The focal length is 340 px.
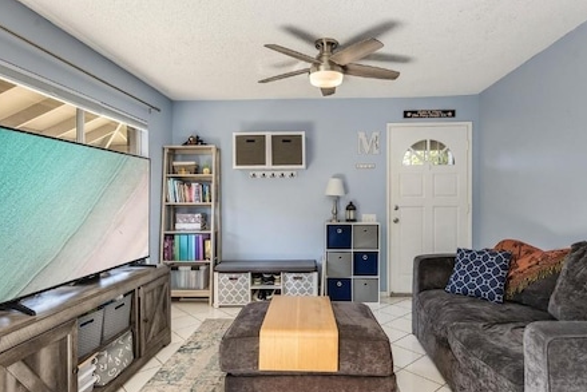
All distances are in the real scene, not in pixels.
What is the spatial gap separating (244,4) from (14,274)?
190cm

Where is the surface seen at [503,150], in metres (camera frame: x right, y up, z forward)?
(2.22, 0.48, 3.52)

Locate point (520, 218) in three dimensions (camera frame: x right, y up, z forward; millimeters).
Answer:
(2182, -215, 3209)

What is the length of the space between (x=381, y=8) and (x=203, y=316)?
10.5 feet

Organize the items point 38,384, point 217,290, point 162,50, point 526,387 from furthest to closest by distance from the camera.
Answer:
point 217,290, point 162,50, point 38,384, point 526,387

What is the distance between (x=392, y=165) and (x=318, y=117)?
1084 mm

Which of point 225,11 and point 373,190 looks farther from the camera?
point 373,190

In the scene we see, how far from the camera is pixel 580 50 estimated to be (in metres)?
2.33

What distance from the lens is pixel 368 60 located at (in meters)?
3.02

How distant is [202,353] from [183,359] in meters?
0.14

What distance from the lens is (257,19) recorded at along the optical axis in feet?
7.49

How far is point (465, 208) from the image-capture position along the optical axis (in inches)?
162

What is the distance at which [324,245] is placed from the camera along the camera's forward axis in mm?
4199

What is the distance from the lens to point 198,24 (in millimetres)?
2367

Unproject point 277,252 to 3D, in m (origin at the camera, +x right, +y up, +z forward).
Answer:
(-0.18, -0.69, 4.31)

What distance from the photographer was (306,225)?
427cm

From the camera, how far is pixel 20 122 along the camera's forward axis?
2276mm

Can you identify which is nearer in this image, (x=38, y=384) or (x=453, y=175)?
(x=38, y=384)

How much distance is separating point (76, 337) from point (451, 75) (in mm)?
3676

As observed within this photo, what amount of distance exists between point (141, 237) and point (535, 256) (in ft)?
9.86

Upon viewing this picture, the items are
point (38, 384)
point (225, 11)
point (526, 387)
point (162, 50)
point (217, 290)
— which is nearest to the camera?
point (526, 387)

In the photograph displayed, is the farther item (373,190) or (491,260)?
(373,190)

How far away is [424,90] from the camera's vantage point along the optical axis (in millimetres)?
3882
